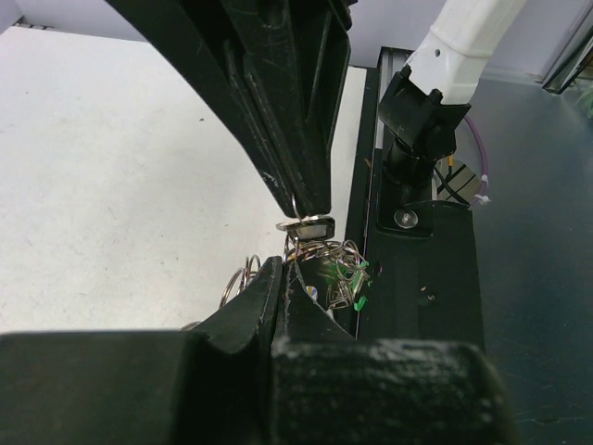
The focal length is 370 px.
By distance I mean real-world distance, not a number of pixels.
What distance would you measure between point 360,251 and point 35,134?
0.511m

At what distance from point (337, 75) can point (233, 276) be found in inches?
11.93

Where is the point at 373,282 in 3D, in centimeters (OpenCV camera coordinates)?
(9.1, 6.4, 41.9)

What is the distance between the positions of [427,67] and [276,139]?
0.979 ft

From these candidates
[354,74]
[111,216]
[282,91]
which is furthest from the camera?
[354,74]

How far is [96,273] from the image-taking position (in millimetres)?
418

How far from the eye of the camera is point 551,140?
554 mm

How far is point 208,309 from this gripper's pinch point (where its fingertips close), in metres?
0.273

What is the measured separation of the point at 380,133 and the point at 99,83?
47.8 cm

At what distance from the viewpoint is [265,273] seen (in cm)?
12.6

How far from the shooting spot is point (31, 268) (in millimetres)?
420

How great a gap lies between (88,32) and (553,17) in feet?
2.847

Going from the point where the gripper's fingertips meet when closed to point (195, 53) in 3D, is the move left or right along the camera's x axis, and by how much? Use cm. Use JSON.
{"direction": "left", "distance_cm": 2.8}

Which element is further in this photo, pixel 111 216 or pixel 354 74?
pixel 354 74

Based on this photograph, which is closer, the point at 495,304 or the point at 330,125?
the point at 330,125

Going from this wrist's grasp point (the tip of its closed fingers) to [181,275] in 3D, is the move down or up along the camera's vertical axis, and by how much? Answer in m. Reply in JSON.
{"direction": "down", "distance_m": 0.039}

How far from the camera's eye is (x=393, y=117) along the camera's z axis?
1.339ft

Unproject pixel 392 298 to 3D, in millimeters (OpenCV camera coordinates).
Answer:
(109, 80, 408)

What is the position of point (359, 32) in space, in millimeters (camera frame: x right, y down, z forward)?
(118, -354, 661)

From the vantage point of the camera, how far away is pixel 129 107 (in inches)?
22.92

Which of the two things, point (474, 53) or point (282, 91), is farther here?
point (474, 53)

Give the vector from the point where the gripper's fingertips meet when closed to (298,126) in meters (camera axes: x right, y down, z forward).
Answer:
(0.006, -0.053, -0.018)

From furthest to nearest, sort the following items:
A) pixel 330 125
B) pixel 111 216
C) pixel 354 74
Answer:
pixel 354 74 → pixel 111 216 → pixel 330 125

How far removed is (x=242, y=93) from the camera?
12.8cm

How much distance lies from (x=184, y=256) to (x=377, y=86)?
17.10 inches

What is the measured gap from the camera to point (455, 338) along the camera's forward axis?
1.253ft

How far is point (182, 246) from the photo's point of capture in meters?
0.440
